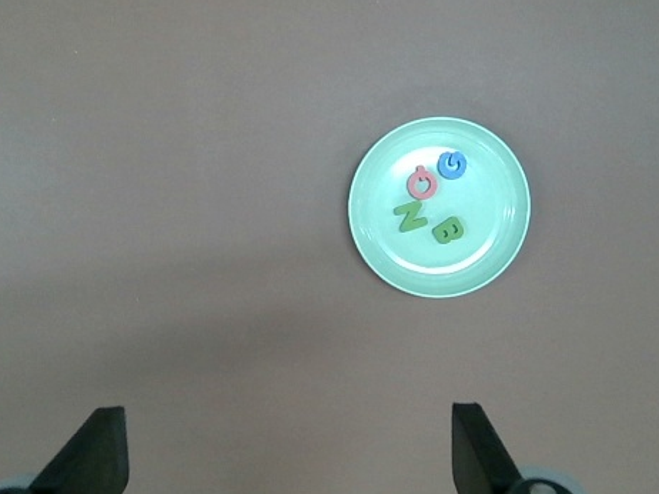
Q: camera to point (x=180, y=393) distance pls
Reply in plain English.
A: Maybe 65.8 cm.
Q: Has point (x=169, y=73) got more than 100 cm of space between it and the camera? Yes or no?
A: no
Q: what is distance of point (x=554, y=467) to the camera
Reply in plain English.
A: 65.9 cm from the camera.
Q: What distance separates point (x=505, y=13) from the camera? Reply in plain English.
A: Point (x=505, y=13) sits about 59.1 cm away.
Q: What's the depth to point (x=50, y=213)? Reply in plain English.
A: It's 63.2 cm away.
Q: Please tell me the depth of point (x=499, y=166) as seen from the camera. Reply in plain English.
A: Approximately 60.7 cm.
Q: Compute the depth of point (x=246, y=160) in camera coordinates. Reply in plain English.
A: Point (x=246, y=160) sits about 62.0 cm away.
